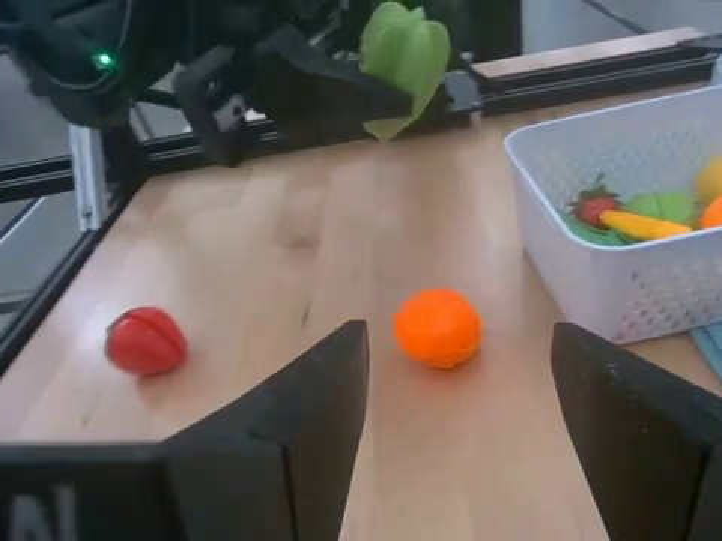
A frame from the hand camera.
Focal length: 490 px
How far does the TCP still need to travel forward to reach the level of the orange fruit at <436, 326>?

16.1cm

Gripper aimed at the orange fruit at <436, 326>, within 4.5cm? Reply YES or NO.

NO

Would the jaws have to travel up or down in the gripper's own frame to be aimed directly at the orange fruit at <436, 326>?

down

